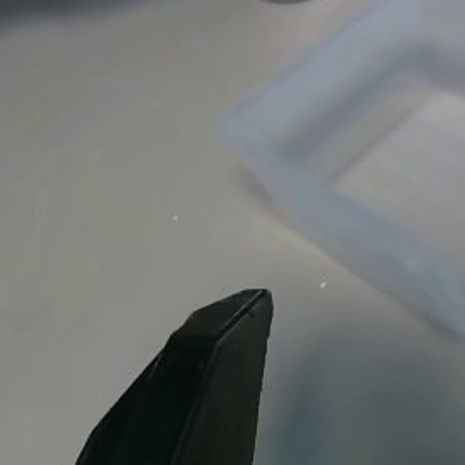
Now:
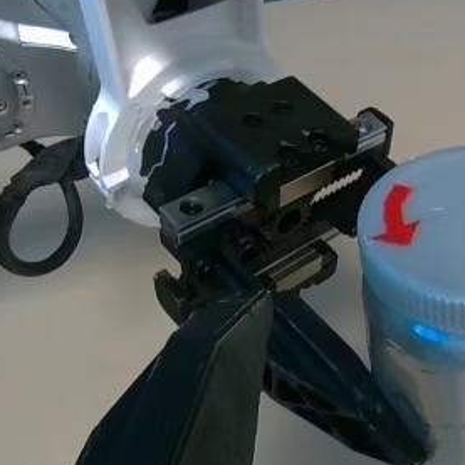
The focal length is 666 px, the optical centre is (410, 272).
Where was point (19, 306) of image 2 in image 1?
out of view
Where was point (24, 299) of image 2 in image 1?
out of view
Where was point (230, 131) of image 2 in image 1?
out of view
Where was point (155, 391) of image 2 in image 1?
on the gripper
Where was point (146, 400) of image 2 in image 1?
on the gripper
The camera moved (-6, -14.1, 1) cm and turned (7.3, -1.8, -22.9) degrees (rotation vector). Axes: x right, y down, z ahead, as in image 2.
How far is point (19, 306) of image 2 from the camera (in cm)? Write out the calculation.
Same point in image 1: out of view, so can't triangulate
Depth by eye ≈ 36.9 cm
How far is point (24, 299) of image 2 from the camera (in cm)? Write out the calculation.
Same point in image 1: out of view, so can't triangulate
Depth by eye ≈ 37.4 cm
